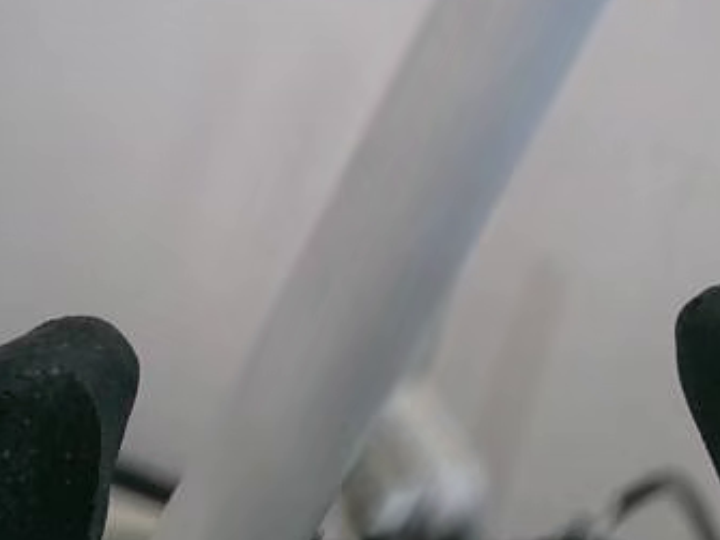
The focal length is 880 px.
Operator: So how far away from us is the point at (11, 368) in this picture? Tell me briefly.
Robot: The point at (11, 368) sits 7.7 centimetres from the camera.
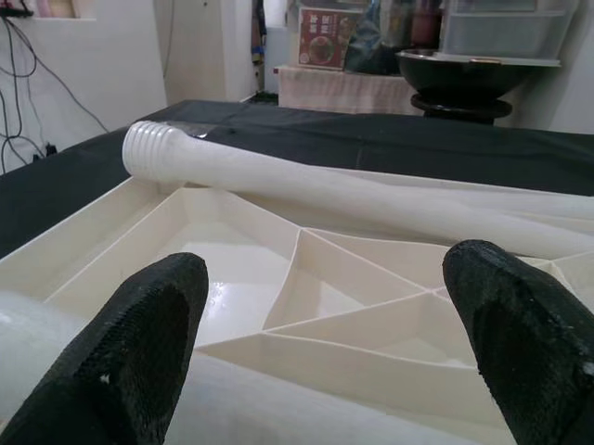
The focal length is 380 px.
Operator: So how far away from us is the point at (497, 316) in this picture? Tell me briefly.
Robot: The point at (497, 316) sits 8.0 centimetres from the camera.
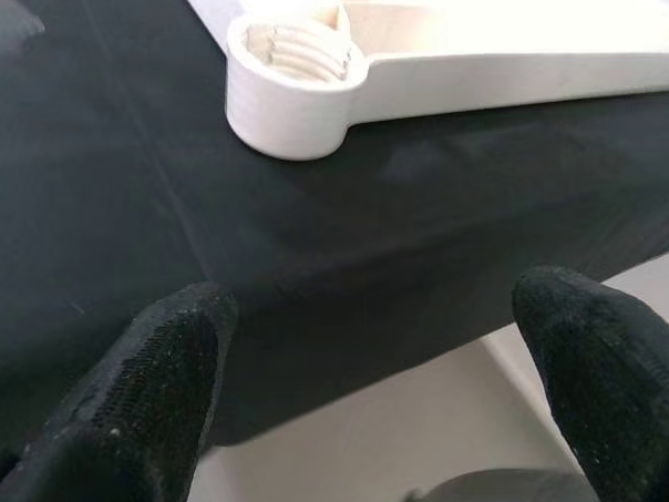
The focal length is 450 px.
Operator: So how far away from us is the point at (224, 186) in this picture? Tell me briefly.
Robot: The point at (224, 186) sits 18.7 centimetres from the camera.
